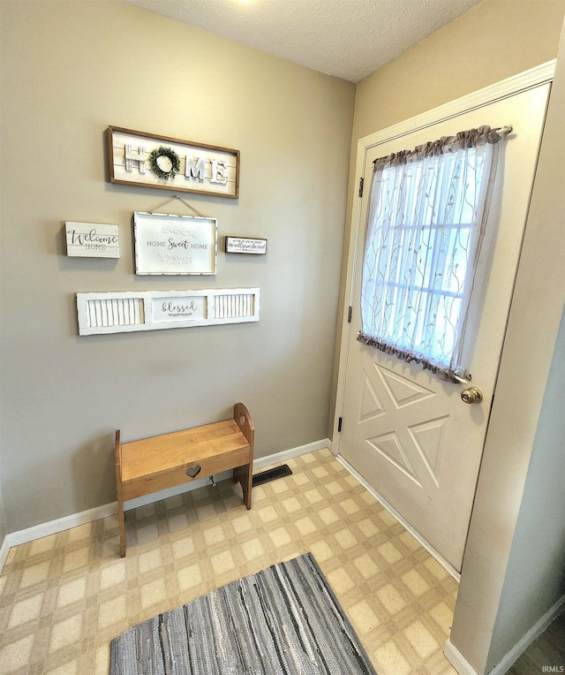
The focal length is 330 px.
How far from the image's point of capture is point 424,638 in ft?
4.41

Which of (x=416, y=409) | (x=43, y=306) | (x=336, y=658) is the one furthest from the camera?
(x=416, y=409)

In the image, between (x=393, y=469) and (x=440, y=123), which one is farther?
(x=393, y=469)

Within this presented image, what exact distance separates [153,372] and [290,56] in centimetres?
185

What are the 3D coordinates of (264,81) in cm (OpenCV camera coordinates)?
(-10, -137, 175)

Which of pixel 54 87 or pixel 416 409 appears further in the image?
pixel 416 409

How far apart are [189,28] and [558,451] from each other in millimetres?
2305

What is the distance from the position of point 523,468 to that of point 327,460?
1.56 meters

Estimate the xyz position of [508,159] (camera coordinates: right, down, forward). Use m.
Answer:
(0.87, -0.69, 1.27)

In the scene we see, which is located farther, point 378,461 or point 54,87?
point 378,461

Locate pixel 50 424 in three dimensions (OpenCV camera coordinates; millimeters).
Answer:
(-1133, 425, 1605)

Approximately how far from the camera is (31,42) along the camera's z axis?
129 cm

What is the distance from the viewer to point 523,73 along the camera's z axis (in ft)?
3.97

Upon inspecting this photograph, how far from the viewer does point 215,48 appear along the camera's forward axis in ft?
5.27

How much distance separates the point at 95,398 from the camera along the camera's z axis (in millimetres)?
1679

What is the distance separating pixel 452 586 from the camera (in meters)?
1.56

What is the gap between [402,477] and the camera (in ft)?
6.20

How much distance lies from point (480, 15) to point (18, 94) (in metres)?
1.88

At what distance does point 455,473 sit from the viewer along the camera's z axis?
1.58 m

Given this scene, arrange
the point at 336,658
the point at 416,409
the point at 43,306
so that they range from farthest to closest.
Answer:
the point at 416,409 → the point at 43,306 → the point at 336,658

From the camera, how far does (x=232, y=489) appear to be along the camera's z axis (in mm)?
2094

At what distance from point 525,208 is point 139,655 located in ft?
7.25

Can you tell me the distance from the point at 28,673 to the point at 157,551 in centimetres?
57
